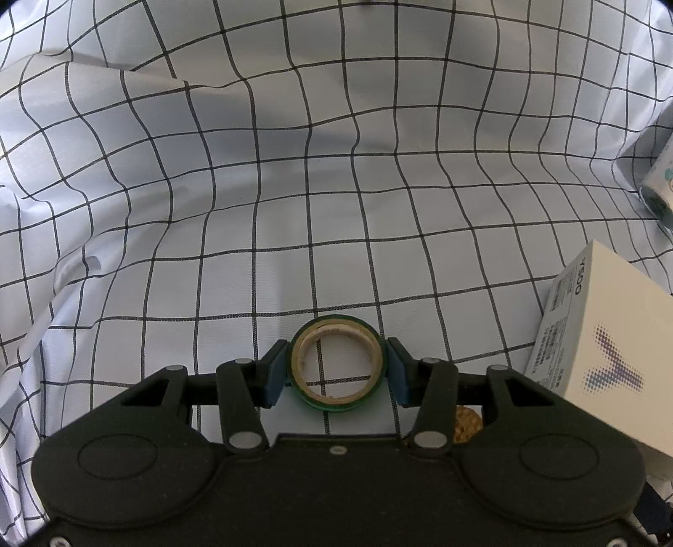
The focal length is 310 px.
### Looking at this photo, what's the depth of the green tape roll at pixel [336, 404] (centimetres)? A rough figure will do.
The green tape roll at pixel [336, 404] sits about 13 cm away.

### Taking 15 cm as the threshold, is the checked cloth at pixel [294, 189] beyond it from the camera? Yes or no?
yes

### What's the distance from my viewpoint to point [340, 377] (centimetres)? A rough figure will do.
Estimated at 15 cm.

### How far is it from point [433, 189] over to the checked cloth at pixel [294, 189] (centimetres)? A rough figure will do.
Estimated: 10 cm.

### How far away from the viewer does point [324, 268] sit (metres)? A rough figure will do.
0.18 m.

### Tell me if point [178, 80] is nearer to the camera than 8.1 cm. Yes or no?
no

